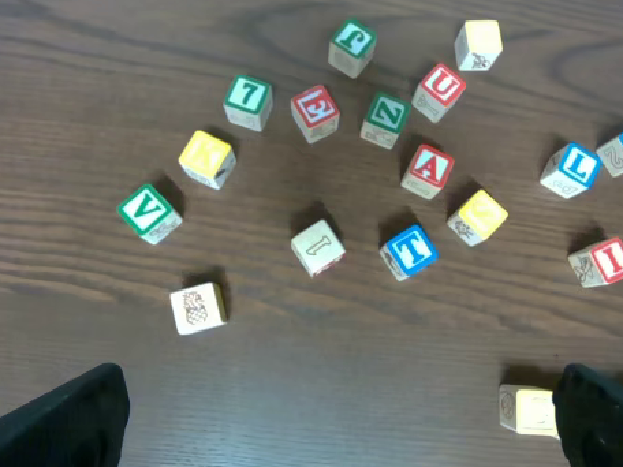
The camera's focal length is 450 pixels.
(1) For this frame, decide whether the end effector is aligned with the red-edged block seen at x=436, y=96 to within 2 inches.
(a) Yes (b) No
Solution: (b)
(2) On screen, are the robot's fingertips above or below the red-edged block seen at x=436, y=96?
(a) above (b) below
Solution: (b)
